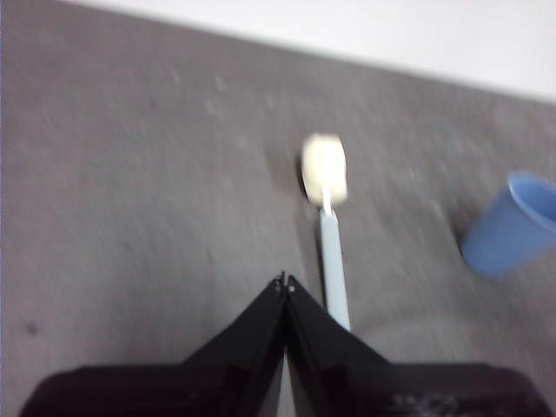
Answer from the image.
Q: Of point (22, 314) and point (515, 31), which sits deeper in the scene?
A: point (515, 31)
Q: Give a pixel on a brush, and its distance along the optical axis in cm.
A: (330, 226), 42.1 cm
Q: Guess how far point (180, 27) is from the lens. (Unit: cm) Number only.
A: 68.0
